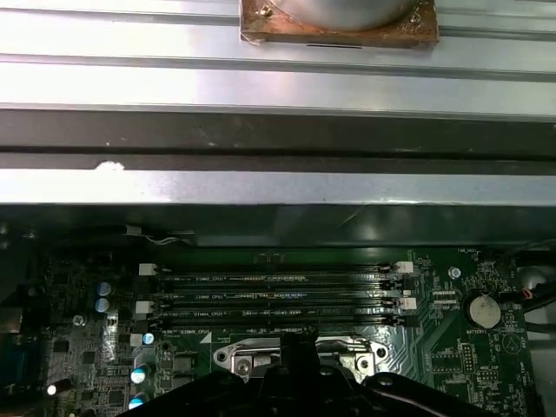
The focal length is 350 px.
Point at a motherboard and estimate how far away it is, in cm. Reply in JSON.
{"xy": [137, 329], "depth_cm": 18.4}
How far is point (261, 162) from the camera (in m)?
0.069
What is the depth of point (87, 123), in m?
0.066
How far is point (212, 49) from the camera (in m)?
0.265
